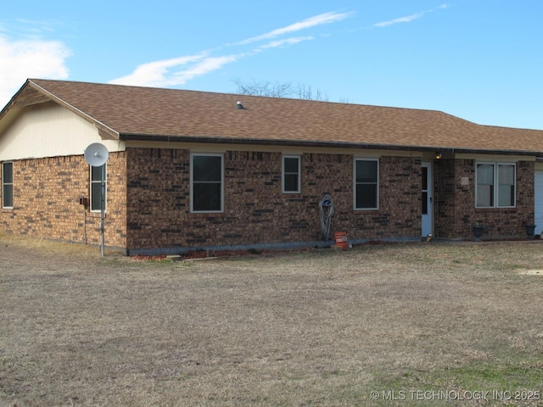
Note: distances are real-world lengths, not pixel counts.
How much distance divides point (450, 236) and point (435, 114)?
6.61 meters

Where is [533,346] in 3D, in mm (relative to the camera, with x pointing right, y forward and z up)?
(2673, 7141, -1460)

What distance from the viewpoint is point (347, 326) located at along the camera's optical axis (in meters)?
8.13

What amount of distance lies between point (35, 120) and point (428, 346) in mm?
15944

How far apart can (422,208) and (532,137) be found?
665 cm

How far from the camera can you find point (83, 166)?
17.8 meters

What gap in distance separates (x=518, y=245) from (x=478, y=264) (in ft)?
16.1

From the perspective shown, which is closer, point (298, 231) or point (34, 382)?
point (34, 382)

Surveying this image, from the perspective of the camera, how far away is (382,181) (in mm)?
19062

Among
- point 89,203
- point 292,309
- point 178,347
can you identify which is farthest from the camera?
point 89,203

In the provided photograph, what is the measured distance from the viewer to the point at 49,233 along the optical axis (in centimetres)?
1955

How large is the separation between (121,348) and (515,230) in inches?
674

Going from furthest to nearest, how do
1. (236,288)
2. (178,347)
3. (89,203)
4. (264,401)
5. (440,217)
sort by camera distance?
(440,217), (89,203), (236,288), (178,347), (264,401)

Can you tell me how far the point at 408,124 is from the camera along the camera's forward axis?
2228cm

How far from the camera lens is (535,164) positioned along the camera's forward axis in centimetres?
2241

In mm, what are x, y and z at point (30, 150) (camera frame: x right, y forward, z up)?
(-7066, 20469, 1552)

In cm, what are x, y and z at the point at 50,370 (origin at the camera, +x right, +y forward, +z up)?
(-197, 622, -149)

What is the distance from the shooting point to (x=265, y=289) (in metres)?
11.0

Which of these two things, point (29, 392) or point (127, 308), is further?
point (127, 308)

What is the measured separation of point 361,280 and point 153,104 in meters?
8.90

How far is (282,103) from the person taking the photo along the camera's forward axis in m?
22.4

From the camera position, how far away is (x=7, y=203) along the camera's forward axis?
73.2 feet
